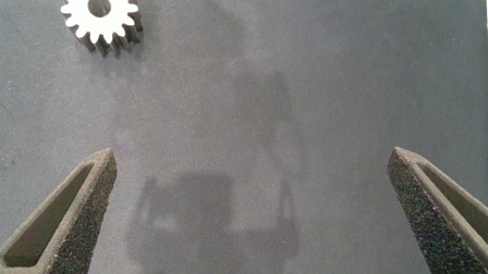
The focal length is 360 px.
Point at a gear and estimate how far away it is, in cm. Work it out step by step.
Location: (99, 10)
Edge pixels: (66, 17), (139, 17)
Apparent size = 139 − 66 = 73 px
True size ≈ 4.8 cm
Distance = focal length × true size ÷ apparent size = 360 × 4.8 ÷ 73 = 23.7 cm
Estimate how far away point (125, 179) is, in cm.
26.6
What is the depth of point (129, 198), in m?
0.266
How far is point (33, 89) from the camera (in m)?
0.259
